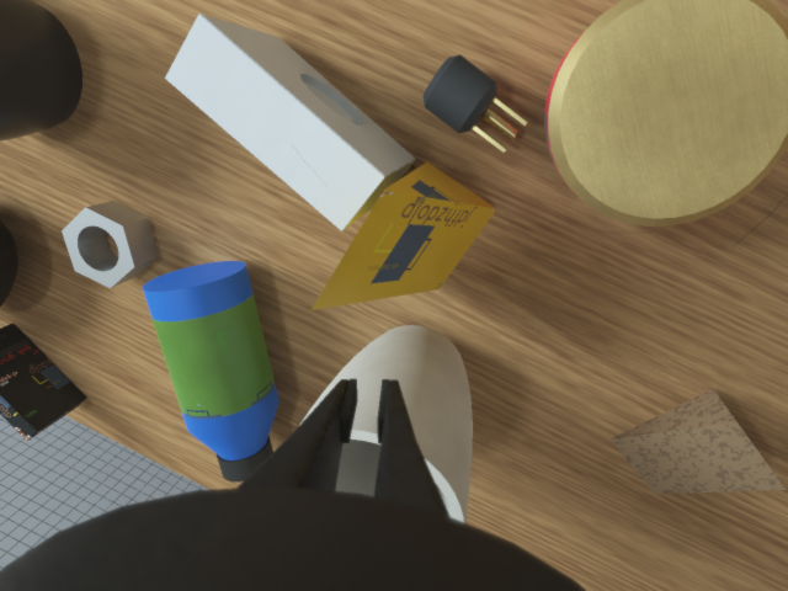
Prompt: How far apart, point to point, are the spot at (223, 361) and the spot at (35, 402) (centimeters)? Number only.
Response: 15.1

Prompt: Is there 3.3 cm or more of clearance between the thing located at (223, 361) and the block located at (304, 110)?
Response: yes

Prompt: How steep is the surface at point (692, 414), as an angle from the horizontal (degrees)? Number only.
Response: 90

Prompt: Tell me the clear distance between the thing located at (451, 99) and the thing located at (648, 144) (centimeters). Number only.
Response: 0.8

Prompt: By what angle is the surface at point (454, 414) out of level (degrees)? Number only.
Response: 88

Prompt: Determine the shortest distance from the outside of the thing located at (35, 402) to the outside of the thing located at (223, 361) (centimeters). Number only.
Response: 9.7

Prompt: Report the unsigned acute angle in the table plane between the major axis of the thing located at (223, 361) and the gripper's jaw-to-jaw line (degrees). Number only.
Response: 82

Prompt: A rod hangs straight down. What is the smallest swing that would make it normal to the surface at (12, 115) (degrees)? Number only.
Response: 87

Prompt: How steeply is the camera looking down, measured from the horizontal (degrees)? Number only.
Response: 67

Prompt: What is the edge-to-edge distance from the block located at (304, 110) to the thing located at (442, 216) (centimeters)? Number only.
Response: 0.5

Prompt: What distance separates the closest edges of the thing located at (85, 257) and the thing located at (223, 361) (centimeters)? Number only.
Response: 1.5

